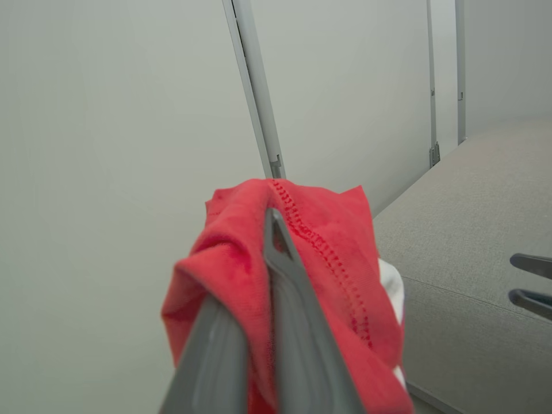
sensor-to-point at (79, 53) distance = 423 millimeters
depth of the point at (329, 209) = 118 millimeters
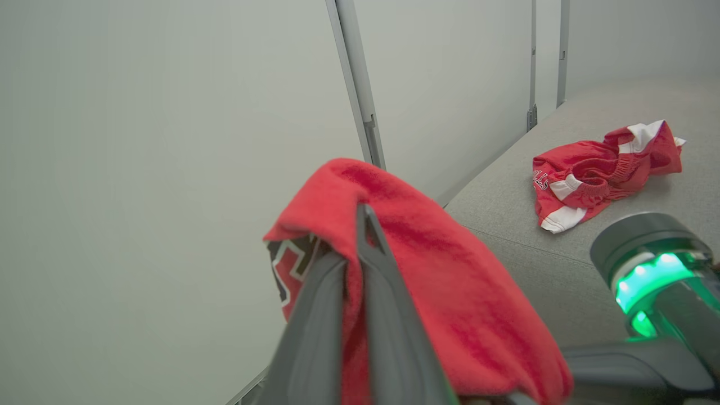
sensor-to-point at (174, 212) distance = 451 millimeters
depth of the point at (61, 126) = 341 millimeters
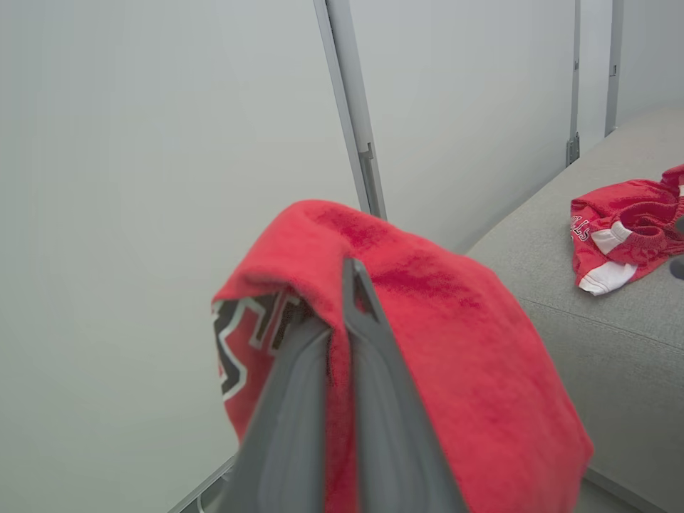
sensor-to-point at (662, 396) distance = 339 millimeters
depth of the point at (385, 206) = 782 millimeters
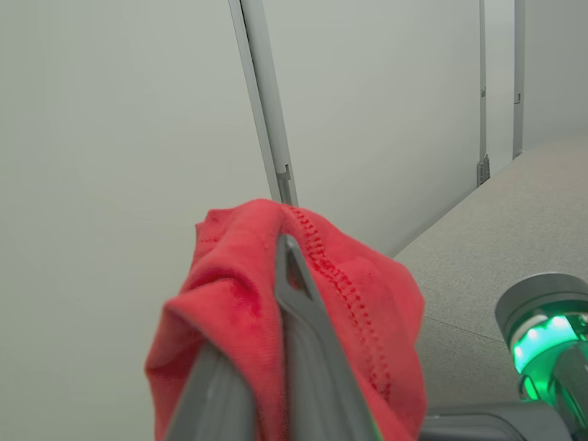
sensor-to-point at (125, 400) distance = 567 millimeters
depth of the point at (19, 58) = 410 millimeters
